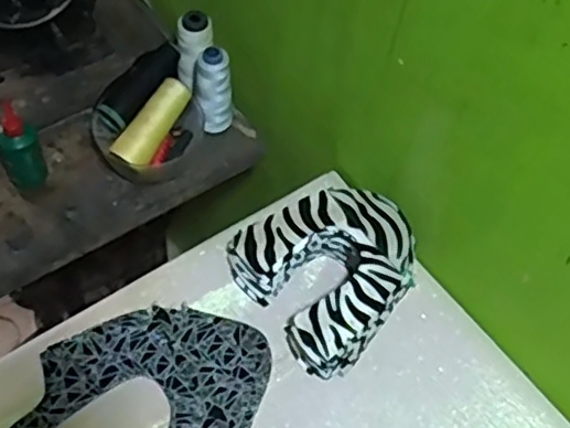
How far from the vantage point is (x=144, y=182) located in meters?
0.788

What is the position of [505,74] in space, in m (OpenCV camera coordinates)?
(0.170, -0.108, 0.536)

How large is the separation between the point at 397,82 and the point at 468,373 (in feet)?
0.974

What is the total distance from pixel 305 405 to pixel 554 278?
258 mm

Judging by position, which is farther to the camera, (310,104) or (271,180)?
(271,180)

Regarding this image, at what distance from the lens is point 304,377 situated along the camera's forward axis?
26.97 inches

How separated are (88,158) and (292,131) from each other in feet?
0.834

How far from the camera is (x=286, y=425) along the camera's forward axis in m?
0.657

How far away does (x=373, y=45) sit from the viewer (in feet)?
2.155

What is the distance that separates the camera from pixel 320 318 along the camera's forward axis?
66.4cm

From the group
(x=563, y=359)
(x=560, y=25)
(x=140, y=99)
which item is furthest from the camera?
(x=140, y=99)

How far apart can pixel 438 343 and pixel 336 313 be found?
0.119 meters

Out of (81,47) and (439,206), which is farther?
(81,47)

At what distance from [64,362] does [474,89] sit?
0.445 m

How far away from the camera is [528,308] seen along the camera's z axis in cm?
63.9

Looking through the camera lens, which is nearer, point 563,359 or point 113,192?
point 563,359

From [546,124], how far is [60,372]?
0.478m

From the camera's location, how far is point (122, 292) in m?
0.709

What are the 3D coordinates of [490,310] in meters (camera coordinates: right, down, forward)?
(0.201, 0.095, 0.682)

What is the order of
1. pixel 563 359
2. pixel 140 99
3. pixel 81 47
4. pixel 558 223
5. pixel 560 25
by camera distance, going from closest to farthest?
1. pixel 560 25
2. pixel 558 223
3. pixel 563 359
4. pixel 140 99
5. pixel 81 47

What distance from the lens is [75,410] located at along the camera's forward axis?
2.092 ft

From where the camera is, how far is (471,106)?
1.953 ft

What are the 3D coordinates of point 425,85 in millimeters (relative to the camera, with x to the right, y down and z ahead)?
(126, -116, 627)
